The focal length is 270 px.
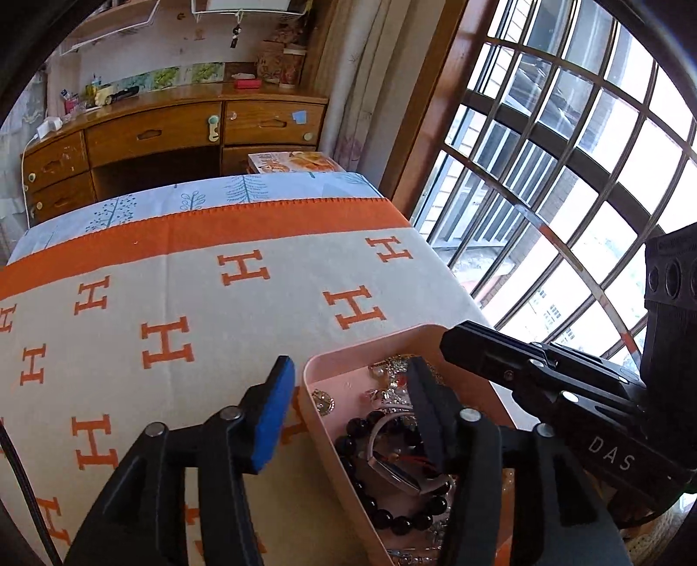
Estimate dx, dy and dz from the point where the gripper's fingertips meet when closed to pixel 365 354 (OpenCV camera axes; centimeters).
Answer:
(1.4, 0.7, 5.7)

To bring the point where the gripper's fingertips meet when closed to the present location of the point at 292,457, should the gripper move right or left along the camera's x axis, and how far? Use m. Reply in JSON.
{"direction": "left", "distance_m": 0.036}

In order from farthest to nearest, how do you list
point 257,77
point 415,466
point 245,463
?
point 257,77 > point 415,466 > point 245,463

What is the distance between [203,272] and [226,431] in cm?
20.5

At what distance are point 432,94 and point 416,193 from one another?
0.338 metres

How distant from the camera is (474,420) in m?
0.071

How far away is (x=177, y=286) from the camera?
21.6 cm

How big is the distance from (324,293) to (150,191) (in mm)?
322

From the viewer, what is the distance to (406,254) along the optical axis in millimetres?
326

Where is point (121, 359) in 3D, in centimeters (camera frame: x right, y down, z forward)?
(-18.3, 5.2, 15.7)

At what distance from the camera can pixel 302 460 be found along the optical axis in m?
0.154

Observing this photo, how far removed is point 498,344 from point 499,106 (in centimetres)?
70.0

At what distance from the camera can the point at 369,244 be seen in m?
0.322

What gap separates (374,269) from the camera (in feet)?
0.962

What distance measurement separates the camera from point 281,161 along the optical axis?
2.140 feet

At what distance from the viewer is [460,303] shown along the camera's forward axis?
29.2cm

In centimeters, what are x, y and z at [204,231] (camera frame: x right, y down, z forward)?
(-16.3, -7.4, 27.0)

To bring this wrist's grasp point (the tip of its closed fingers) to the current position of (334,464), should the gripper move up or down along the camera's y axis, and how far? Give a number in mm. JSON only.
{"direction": "down", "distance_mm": 59}

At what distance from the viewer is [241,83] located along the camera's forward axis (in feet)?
2.149

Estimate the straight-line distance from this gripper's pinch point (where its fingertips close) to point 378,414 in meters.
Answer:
0.068

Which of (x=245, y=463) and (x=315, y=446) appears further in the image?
(x=315, y=446)

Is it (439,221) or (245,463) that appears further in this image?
(439,221)

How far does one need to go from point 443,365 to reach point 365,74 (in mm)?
884

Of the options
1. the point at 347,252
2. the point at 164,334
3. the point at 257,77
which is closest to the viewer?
the point at 164,334

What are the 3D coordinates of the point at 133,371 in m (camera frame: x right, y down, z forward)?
(-0.168, 0.059, 0.155)

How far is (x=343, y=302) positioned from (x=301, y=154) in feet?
2.126

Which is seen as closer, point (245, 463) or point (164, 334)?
point (245, 463)
